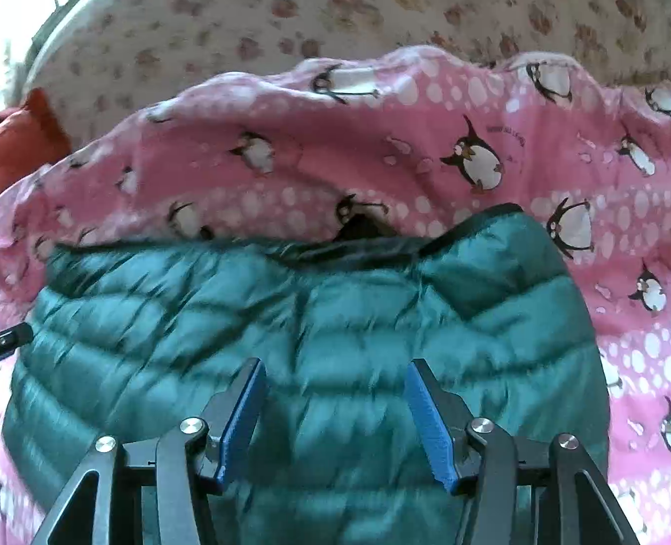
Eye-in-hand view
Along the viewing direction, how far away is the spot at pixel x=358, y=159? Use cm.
approx. 23.1 centimeters
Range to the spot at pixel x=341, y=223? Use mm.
approx. 259 millimeters
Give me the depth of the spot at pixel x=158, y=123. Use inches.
approx. 9.8 inches
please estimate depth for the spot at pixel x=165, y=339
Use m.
approx. 0.135 meters
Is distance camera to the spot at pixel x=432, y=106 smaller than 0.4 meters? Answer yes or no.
yes
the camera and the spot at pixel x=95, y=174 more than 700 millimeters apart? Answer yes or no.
no
